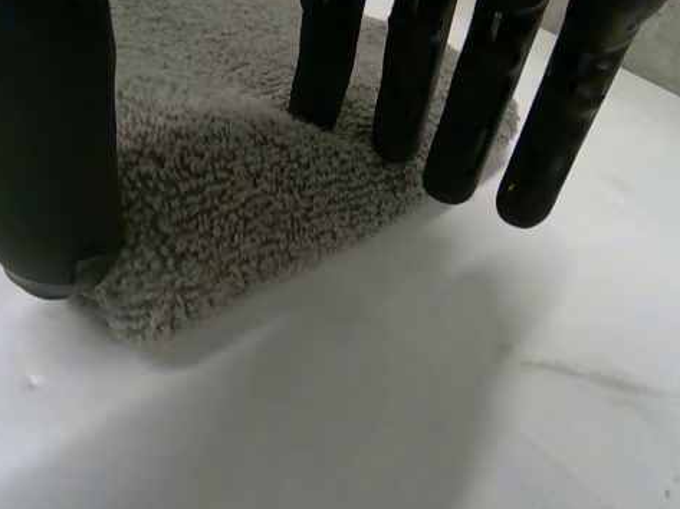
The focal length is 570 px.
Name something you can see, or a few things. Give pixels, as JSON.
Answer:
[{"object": "towel", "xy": [252, 174]}]

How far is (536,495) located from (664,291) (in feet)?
0.407

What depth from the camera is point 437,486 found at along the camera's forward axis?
12.0 centimetres

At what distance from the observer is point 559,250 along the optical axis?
21.0 centimetres

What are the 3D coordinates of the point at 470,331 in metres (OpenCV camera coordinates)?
(0.036, 0.021, 0.159)

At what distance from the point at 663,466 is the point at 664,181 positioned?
217 millimetres

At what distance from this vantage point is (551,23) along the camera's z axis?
0.604 meters

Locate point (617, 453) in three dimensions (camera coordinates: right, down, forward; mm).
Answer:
(69, 49, 140)

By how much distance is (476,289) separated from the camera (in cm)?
17.4

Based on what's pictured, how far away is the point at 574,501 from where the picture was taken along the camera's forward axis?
125 mm

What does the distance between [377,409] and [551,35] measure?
57.6 centimetres

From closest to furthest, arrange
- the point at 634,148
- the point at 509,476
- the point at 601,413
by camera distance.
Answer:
the point at 509,476
the point at 601,413
the point at 634,148

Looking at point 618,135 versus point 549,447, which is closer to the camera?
point 549,447

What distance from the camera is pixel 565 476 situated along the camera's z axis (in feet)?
0.426

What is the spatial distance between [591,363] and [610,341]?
1.6 cm

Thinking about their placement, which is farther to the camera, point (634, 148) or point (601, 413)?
point (634, 148)

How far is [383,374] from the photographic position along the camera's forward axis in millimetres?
138

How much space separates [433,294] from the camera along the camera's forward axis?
16.5cm
